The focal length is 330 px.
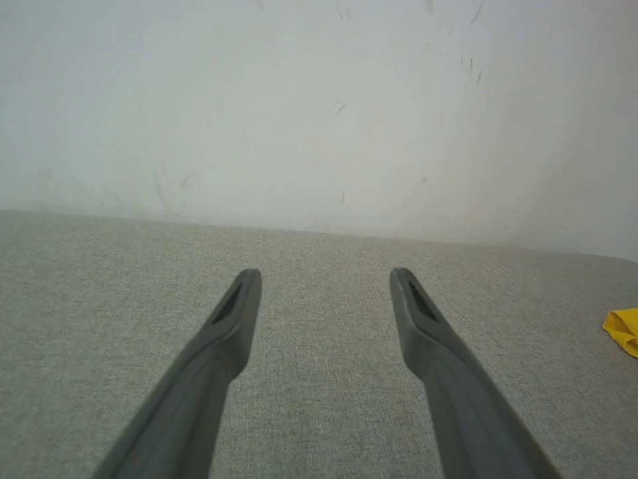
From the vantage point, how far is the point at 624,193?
22.03 inches

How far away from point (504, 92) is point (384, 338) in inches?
15.90

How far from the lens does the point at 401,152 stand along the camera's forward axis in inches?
18.68

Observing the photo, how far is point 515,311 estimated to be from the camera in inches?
11.01

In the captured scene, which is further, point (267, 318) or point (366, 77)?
point (366, 77)

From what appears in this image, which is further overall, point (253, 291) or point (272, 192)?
point (272, 192)

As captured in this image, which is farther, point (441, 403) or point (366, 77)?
point (366, 77)

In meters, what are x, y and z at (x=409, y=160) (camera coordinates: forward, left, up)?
(0.483, -0.136, 0.119)

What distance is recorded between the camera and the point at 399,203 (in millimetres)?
524

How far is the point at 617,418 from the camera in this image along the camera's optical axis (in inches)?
7.73

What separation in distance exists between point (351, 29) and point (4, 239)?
0.417 metres

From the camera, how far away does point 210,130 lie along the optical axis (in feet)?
1.423

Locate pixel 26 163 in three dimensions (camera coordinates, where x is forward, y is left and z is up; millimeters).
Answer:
(438, 390, 101)

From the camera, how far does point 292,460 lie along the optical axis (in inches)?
6.48

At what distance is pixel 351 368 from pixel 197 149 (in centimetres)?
36.2

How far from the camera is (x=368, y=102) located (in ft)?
1.414

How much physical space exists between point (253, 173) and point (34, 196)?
0.307m

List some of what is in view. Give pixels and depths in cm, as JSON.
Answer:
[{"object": "wall", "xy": [339, 100], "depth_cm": 42.6}]
